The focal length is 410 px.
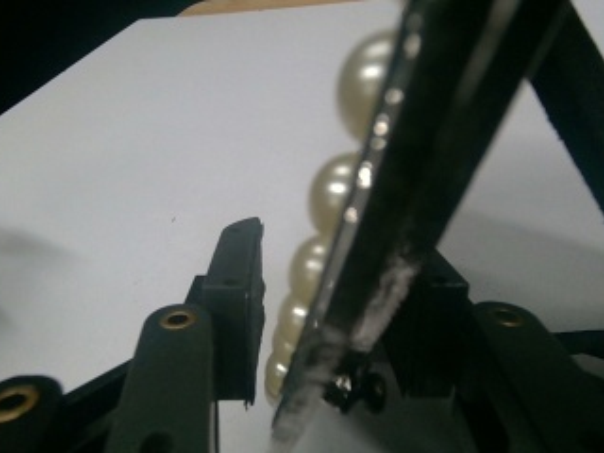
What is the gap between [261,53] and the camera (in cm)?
33.7

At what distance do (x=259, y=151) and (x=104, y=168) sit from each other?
11.4 centimetres

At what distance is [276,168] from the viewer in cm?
22.4

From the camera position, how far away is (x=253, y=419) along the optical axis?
0.437 feet

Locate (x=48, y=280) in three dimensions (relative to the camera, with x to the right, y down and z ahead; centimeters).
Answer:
(-13.4, 2.8, 20.9)

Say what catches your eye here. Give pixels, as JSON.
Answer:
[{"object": "pearls", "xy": [335, 189]}]

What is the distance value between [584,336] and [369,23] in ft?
0.902

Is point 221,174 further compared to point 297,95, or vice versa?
point 297,95

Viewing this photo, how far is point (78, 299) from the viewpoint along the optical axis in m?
0.193

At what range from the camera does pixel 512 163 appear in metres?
0.185

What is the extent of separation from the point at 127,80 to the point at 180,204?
220 millimetres

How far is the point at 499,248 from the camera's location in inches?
6.20

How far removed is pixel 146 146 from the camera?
27.9 cm

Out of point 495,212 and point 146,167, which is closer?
point 495,212

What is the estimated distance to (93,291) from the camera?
0.638ft

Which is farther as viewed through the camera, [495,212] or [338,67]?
[338,67]

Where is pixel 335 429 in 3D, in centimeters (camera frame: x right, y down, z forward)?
(1.0, 6.3, 12.7)

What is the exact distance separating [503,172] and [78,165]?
269 mm
